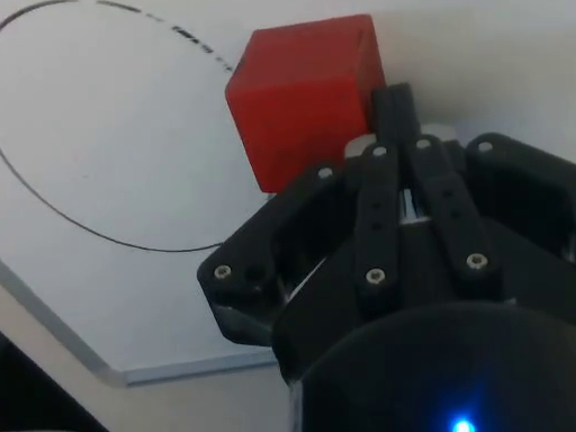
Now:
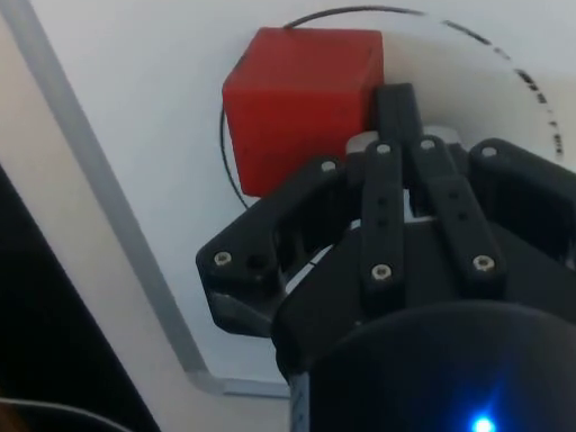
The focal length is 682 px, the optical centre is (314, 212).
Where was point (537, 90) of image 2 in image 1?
[197, 44]
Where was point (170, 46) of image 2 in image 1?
out of view
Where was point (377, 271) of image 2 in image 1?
moved
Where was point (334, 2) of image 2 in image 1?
[9, 11]
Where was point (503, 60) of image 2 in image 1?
[157, 24]
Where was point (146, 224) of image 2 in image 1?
out of view
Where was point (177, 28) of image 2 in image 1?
out of view
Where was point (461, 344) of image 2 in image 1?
on the gripper
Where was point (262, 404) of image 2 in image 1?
[173, 389]
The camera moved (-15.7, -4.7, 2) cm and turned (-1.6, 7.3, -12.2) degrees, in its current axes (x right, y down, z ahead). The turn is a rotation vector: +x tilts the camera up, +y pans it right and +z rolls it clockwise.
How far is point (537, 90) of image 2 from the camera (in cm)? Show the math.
Match in image 1: (197, 44)
Lens distortion: small
Corrected for the turn = (197, 44) rotated by (1.6, -7.3, 12.2) degrees = (147, -12)
Parallax in x = 147 - 537 = -390 px
Pixels from centre = 147 - 314 = -167 px
Depth = (focal length * move right - pixels from centre * move ahead) / parallax = (682 * (-15.7) - (-167) * 2) / (-390) = (-10707.4 - (-334)) / (-390) = -10373.4 / (-390) = 26.6 cm
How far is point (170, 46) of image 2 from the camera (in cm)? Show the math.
Match in image 1: out of view, so can't triangulate
Depth ~ 29.4 cm
